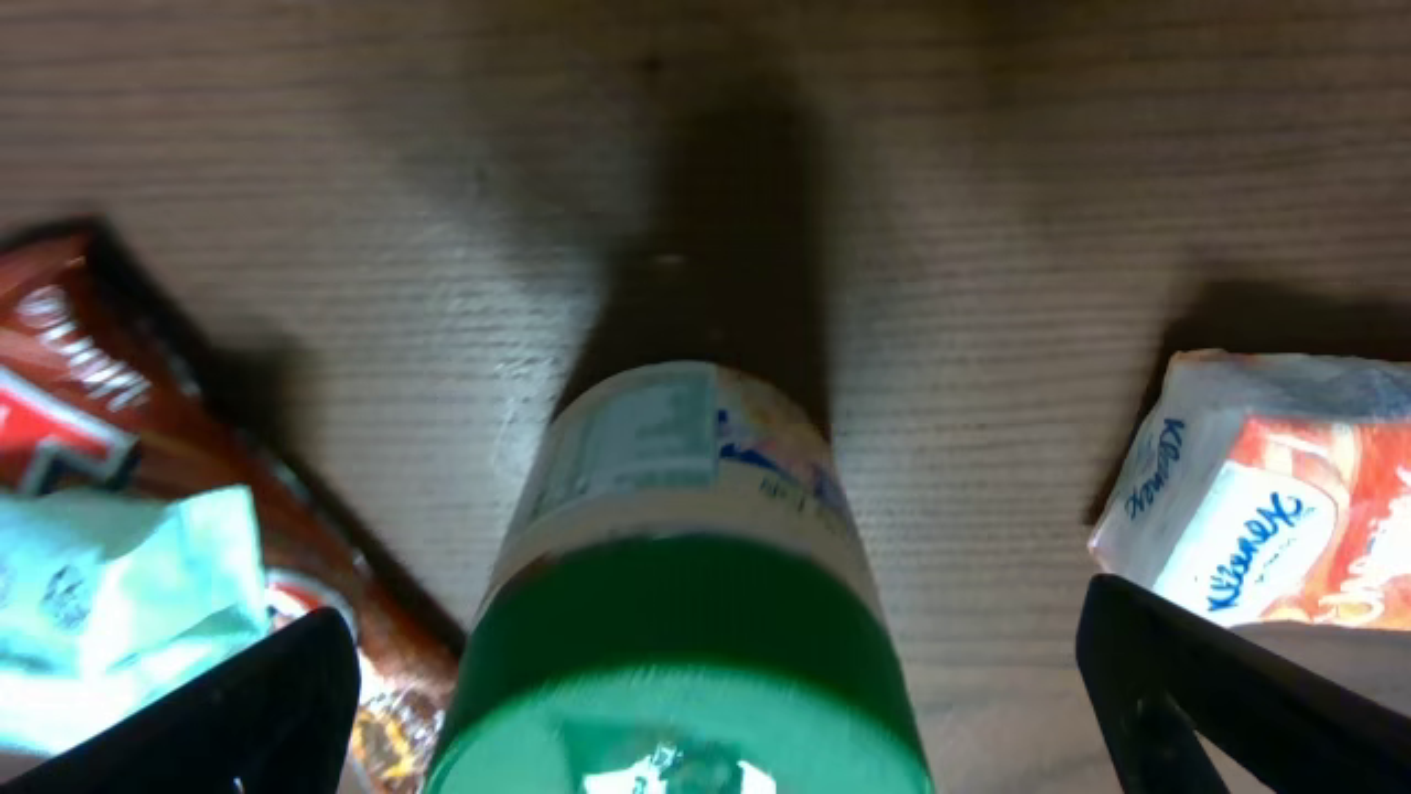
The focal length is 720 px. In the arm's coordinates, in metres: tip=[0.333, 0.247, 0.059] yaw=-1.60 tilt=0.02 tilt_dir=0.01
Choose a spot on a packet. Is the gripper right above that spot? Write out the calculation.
Packet: pixel (1257, 514)
Spot straight below the gripper: (697, 657)
Error right in the picture ~ 0.104 m
Error up in the picture ~ -0.004 m
Picture right, in the arm's axes = (cos(yaw), sin(yaw)) = (cos(-1.60), sin(-1.60)) = (-0.029, -1.000)
Picture up, in the arm's axes = (-sin(yaw), cos(yaw)) = (1.000, -0.029)
Move = error right * picture right + error up * picture up = 0.104 * (-0.029, -1.000) + (-0.004) * (1.000, -0.029) = (-0.007, -0.104) m
Goal = tip + move = (0.333, 0.247) + (-0.007, -0.104) = (0.326, 0.143) m
Length of the move = sqrt((-0.007)**2 + (-0.104)**2) = 0.104 m
Lined up (within 0.02 m)? 0.104 >= 0.02, so no
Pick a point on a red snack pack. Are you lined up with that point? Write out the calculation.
Red snack pack: pixel (111, 426)
Spot straight below the gripper: (697, 657)
Error right in the picture ~ -0.111 m
Error up in the picture ~ 0.011 m
Picture right, in the arm's axes = (cos(yaw), sin(yaw)) = (cos(-1.60), sin(-1.60)) = (-0.029, -1.000)
Picture up, in the arm's axes = (-sin(yaw), cos(yaw)) = (1.000, -0.029)
Move = error right * picture right + error up * picture up = -0.111 * (-0.029, -1.000) + 0.011 * (1.000, -0.029) = (0.014, 0.111) m
Goal = tip + move = (0.333, 0.247) + (0.014, 0.111) = (0.347, 0.358) m
Length of the move = sqrt(0.014**2 + 0.111**2) = 0.112 m
Lined up (within 0.02 m)? 0.112 >= 0.02, so no
